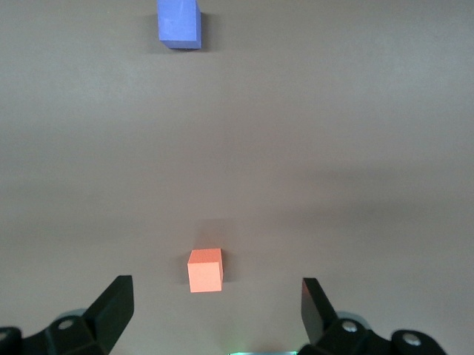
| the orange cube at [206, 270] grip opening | 7 centimeters. |
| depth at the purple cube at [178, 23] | 44 centimeters. |
